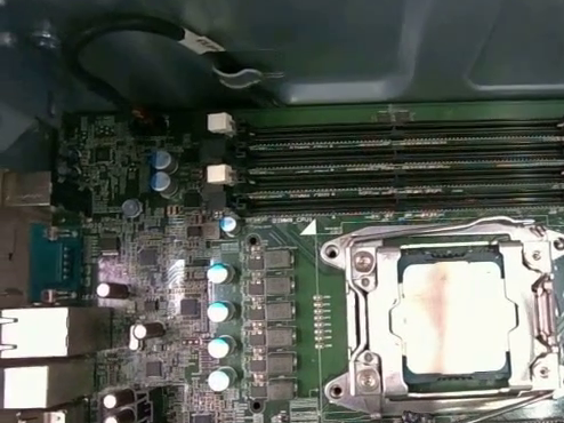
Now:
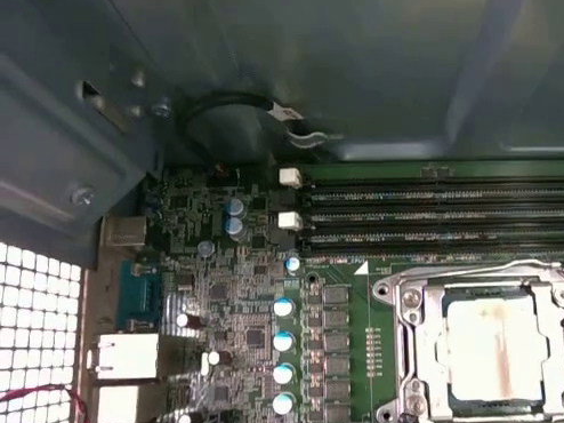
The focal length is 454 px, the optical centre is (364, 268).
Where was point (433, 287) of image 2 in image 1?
[388, 249]
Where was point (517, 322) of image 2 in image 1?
[483, 287]
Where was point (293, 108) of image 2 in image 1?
[210, 36]
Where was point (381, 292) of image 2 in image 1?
[331, 254]
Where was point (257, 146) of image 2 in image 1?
[183, 88]
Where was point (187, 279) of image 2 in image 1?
[112, 243]
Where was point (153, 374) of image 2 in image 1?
[63, 352]
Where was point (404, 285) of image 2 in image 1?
[356, 246]
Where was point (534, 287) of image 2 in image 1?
[503, 247]
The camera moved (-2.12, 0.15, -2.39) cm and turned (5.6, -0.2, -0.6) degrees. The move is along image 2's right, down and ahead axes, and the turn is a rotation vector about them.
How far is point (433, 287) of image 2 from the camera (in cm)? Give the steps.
In image 1: (388, 249)
Lens distortion: small
Without the rotation = (388, 249) rotated by (-5.6, 0.2, 0.6) degrees = (390, 294)
Disparity in x = 390 - 433 = -43 px
Pixels from centre = 390 - 364 = 26 px
Depth = (focal length * move right - pixels from centre * move ahead) / disparity = (454 * (-2.12) - 26 * (-2.39)) / (-43) = (-962.48 - (-62.14)) / (-43) = -900.34 / (-43) = 20.9 cm
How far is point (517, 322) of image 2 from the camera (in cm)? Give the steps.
In image 1: (483, 287)
Lens distortion: small
Without the rotation = (483, 287) rotated by (-5.6, 0.2, 0.6) degrees = (485, 333)
Disparity in x = 485 - 517 = -32 px
Pixels from centre = 485 - 364 = 121 px
Depth = (focal length * move right - pixels from centre * move ahead) / disparity = (454 * (-2.12) - 121 * (-2.39)) / (-32) = (-962.48 - (-289.19)) / (-32) = -673.29 / (-32) = 21.0 cm
